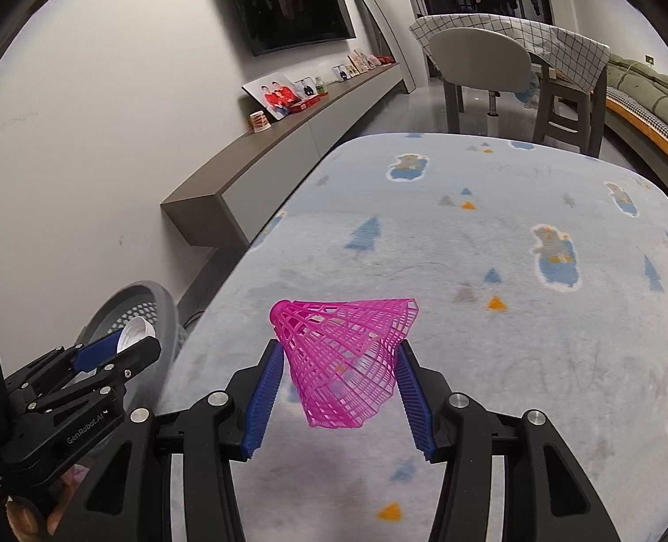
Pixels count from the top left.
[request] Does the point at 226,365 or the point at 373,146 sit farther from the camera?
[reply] The point at 373,146
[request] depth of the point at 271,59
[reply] Roughly 108.4 cm
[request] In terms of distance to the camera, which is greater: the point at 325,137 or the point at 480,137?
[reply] The point at 325,137
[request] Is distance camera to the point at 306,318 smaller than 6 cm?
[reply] Nope
